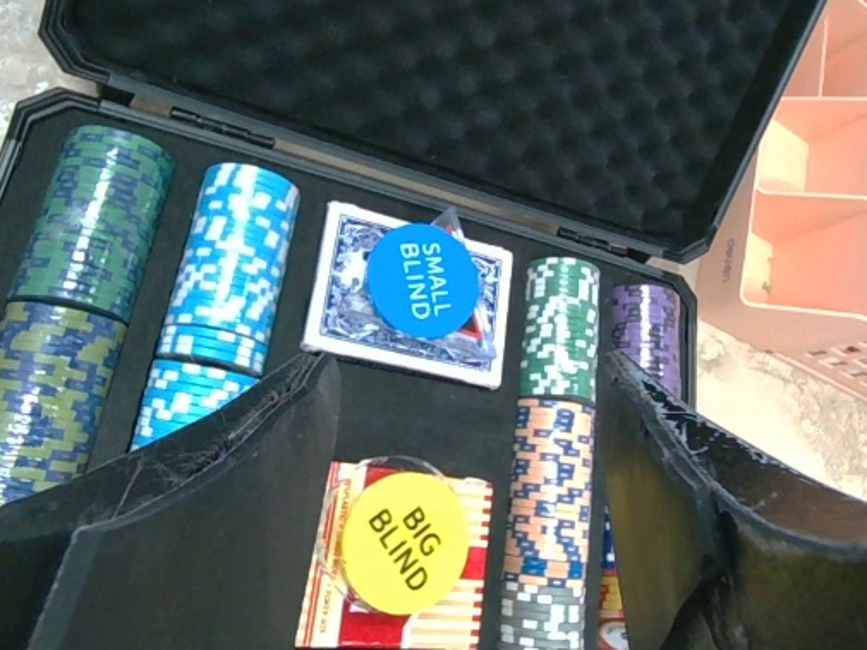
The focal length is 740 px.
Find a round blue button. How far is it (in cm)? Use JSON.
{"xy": [419, 264], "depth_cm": 31.0}
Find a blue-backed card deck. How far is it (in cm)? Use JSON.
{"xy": [349, 333], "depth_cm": 30.3}
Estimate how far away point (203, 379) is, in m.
0.262
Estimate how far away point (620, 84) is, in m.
0.382
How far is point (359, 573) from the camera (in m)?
0.262
